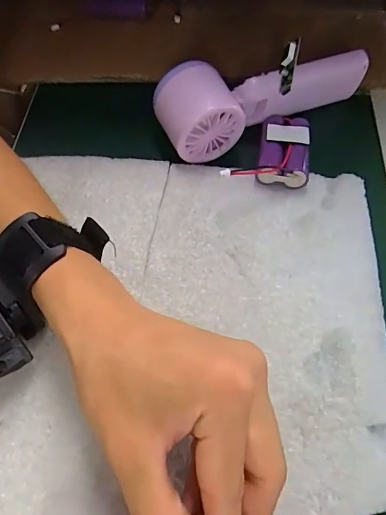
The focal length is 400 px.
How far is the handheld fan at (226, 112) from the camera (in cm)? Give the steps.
Opposite edges: (169, 140), (364, 50)
True size ≈ 16.6 cm
Size in pixels = √((364 - 169)² + (140 - 50)²) = 215 px
Distance = focal length × true size / size in pixels = 400 × 16.6 / 215 = 30.9 cm
